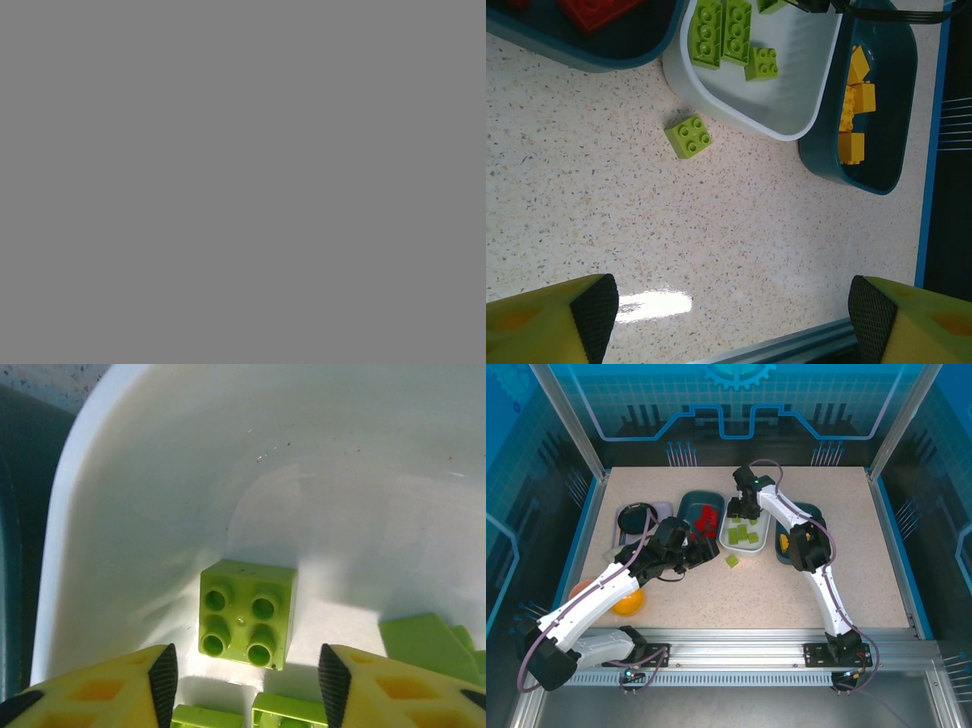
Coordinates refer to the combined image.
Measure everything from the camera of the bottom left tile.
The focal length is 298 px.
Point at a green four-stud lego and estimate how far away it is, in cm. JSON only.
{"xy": [247, 612], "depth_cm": 9.9}
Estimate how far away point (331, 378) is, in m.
0.09
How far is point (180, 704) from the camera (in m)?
0.13
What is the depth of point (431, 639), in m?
0.09
